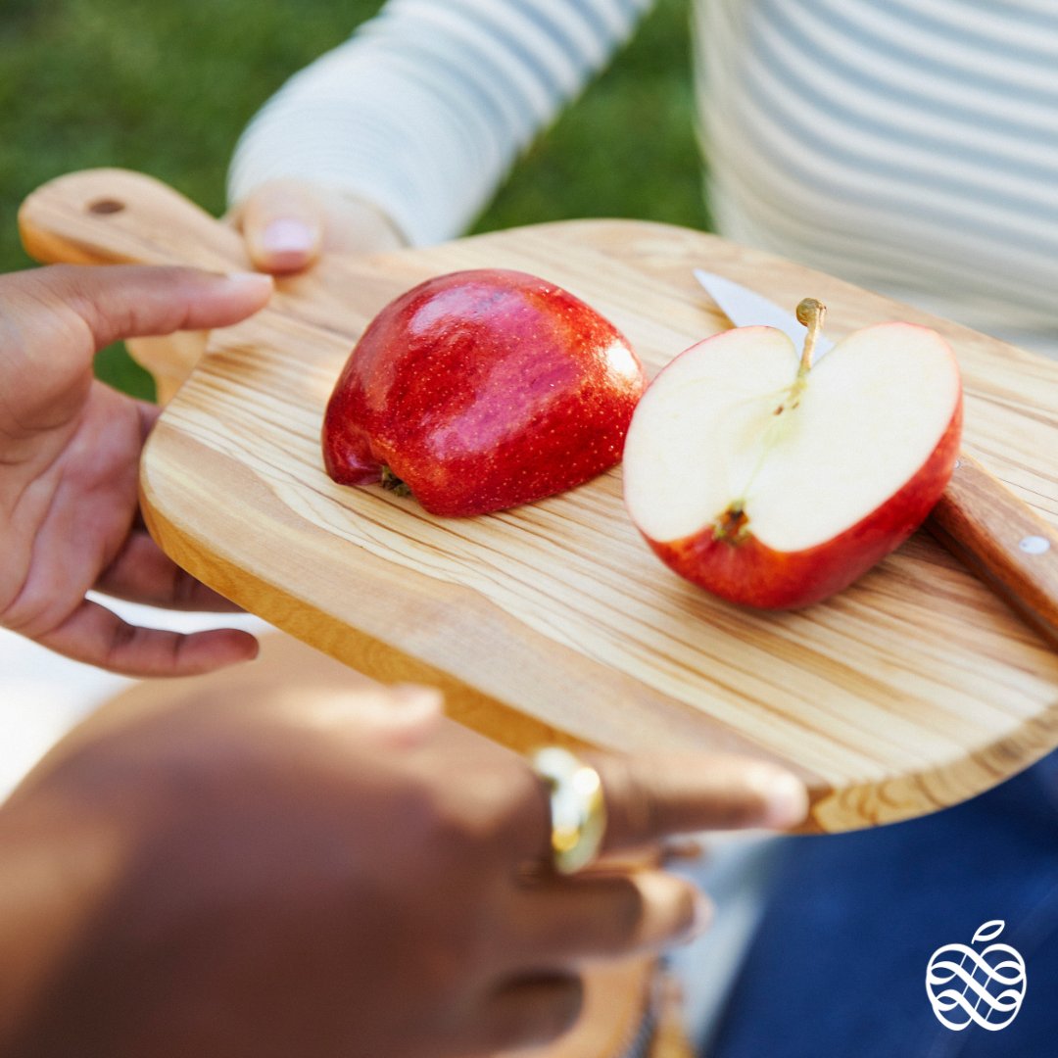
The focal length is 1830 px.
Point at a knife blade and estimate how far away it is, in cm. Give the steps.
Location: (755, 310)
Opposite edges: (695, 275), (830, 349)
Apparent size = √((830 − 695)² + (349 − 275)²) = 154 px
Actual size ≈ 3.6 cm
Distance from the camera = focal length × actual size / apparent size = 1830 × 3.6 / 154 = 42.8 cm
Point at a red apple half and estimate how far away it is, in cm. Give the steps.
Location: (793, 458)
Opposite edges: (634, 518), (961, 395)
Apparent size = √((961 − 634)² + (518 − 395)²) = 349 px
Actual size ≈ 6.8 cm
Distance from the camera = focal length × actual size / apparent size = 1830 × 6.8 / 349 = 35.7 cm
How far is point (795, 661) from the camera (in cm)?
35.2
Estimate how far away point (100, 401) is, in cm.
44.8
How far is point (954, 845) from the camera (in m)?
0.398
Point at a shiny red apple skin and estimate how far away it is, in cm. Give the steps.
Location: (481, 393)
Opposite edges: (326, 418), (640, 370)
Apparent size = √((640 − 326)² + (418 − 370)²) = 318 px
Actual size ≈ 6.7 cm
Distance from the camera = focal length × actual size / apparent size = 1830 × 6.7 / 318 = 38.6 cm
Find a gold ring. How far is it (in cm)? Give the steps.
Location: (571, 807)
Opposite edges: (560, 748), (582, 869)
Apparent size = √((582 − 560)² + (869 − 748)²) = 123 px
Actual size ≈ 2.4 cm
Distance from the camera = focal length × actual size / apparent size = 1830 × 2.4 / 123 = 35.7 cm
